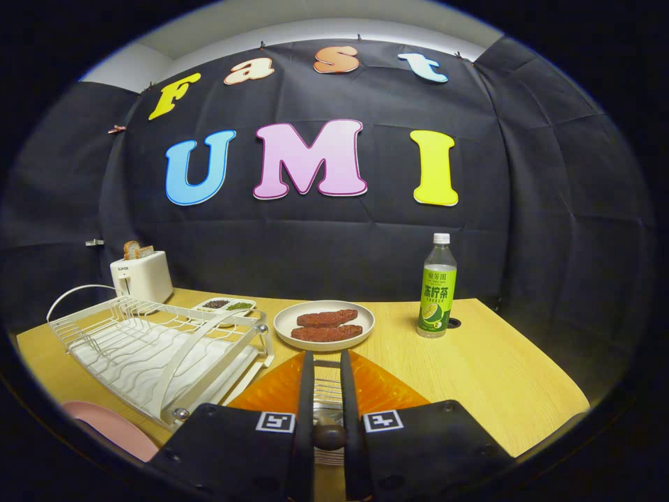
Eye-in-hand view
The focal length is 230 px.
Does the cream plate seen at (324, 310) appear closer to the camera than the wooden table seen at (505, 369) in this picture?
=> no
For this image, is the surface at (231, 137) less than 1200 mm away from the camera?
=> yes
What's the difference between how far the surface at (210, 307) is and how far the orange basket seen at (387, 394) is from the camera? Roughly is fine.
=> 412 mm behind.
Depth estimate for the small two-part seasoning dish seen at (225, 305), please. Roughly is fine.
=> Somewhere near 514 mm.
